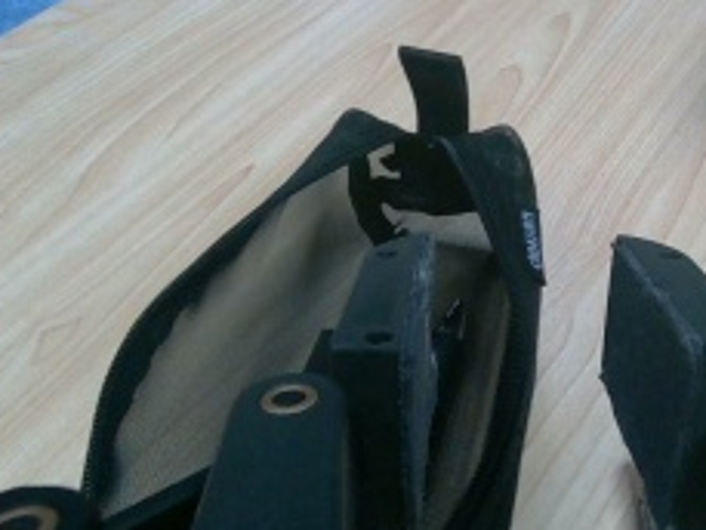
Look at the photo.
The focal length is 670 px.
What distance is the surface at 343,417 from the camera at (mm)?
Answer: 75 mm
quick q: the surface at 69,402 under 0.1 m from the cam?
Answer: no
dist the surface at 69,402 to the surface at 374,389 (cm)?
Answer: 19.4 cm
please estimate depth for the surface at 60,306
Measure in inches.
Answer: 10.7 in
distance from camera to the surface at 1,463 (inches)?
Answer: 9.3 in
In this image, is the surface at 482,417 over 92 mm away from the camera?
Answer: yes
